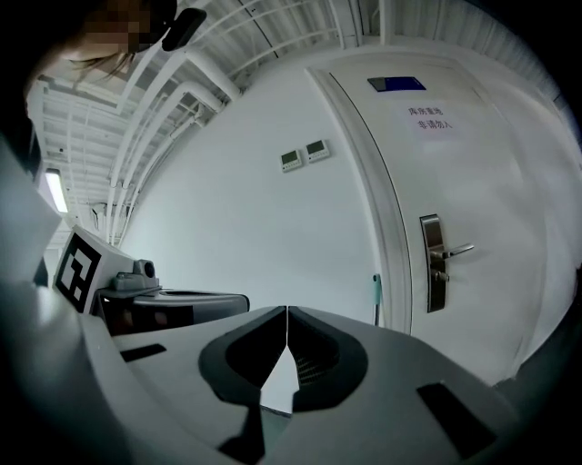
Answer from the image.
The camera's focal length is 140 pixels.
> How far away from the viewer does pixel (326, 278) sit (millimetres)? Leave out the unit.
471
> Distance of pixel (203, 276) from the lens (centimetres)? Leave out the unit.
70.5
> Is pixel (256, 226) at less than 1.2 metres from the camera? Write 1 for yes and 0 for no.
1
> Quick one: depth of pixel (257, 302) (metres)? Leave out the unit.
0.569
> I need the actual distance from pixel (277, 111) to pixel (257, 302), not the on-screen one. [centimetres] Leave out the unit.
94.0
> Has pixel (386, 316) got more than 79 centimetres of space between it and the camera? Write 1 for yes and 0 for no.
0
